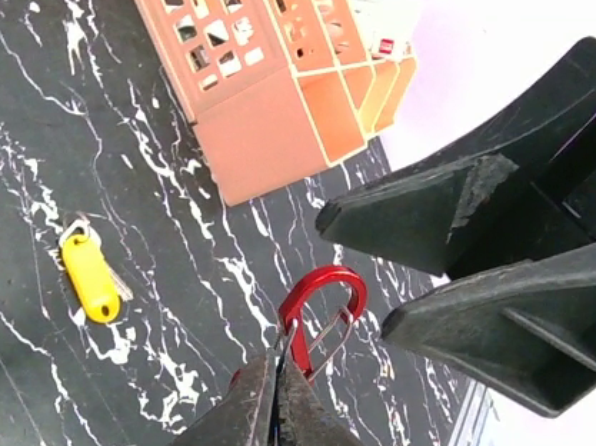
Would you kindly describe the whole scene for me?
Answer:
A black surface with white marble-like veins holds a key with a plastic tag, a carabiner clip and an orange plastic organiser with compartments and square holes. Dark gripper fingers reach in from the right, and another dark pointed part is at the bottom. The background at the upper right is very bright.
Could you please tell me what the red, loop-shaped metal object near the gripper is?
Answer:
A carabiner clip.
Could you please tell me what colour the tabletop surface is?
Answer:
The surface is black with white, marble-like veins.
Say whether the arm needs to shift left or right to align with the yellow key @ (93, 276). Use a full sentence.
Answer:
With the gripper as reference, the yellow key @ (93, 276) sits to the left.
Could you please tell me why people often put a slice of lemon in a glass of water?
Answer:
People often add lemon to give the water a fresh, slightly tangy flavour.
